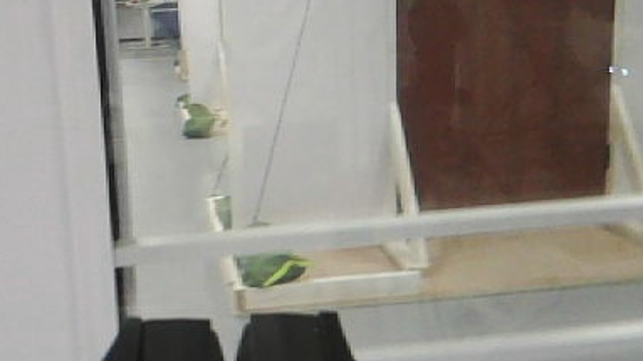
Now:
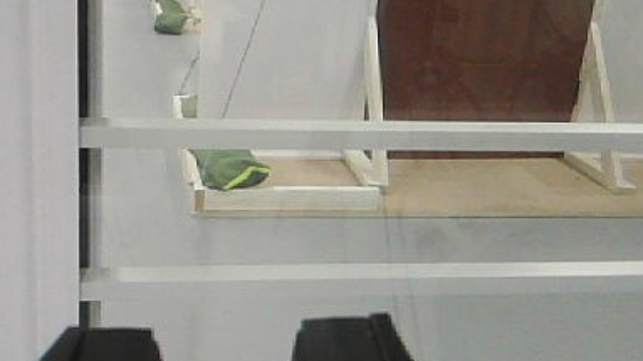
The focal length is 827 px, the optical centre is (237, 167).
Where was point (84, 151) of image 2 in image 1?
[119, 270]
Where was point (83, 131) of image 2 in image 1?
[116, 252]
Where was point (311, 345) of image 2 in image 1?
on the gripper
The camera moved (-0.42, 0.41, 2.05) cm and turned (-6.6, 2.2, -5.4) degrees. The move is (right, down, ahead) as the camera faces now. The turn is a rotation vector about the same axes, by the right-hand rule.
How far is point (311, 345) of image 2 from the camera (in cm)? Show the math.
In image 1: it moves with the camera, so can't triangulate
Estimated depth ≈ 10.5 cm
